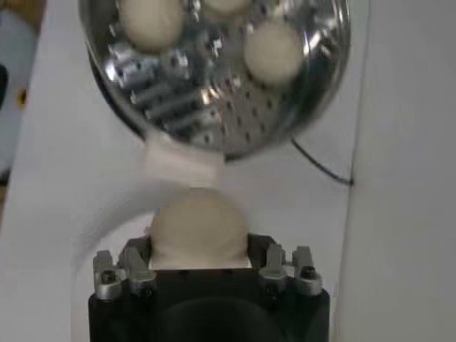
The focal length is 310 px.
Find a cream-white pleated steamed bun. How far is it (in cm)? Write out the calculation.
Location: (151, 18)
Endpoints: (122, 26), (182, 26)
Size in the image = 182 − 122 = 60 px
Real size ≈ 7.1 cm
Depth = focal length × real size ÷ size in the image = 310 × 7.1 ÷ 60 = 36.7 cm
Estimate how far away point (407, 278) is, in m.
0.466
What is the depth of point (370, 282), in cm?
52.7
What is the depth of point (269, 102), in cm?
40.4
